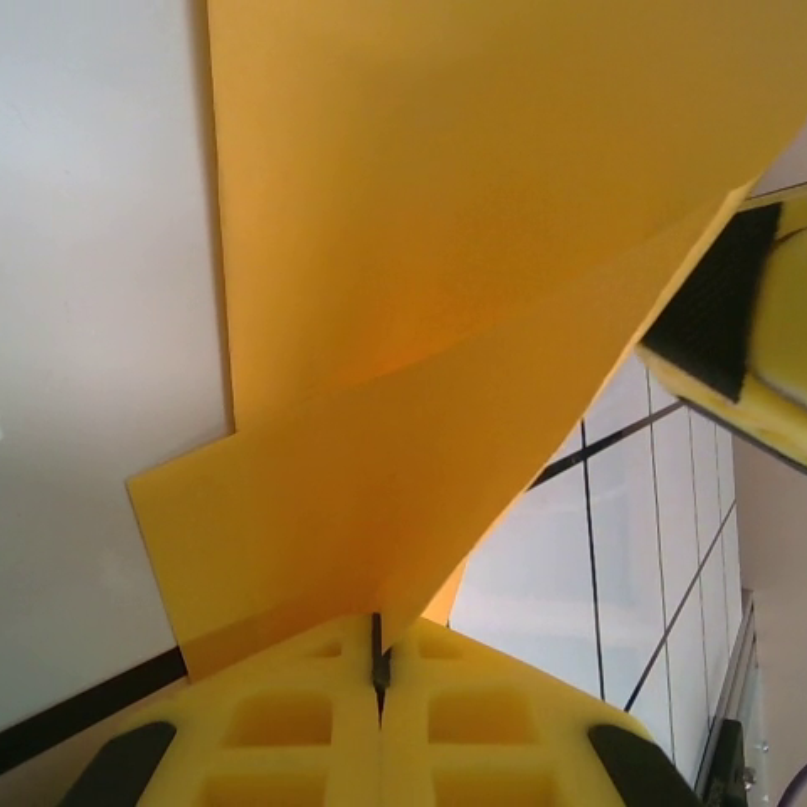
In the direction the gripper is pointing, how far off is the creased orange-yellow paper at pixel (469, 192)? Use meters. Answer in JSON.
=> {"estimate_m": 0.022}
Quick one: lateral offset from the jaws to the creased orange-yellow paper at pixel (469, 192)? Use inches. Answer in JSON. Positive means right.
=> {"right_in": 0.4}
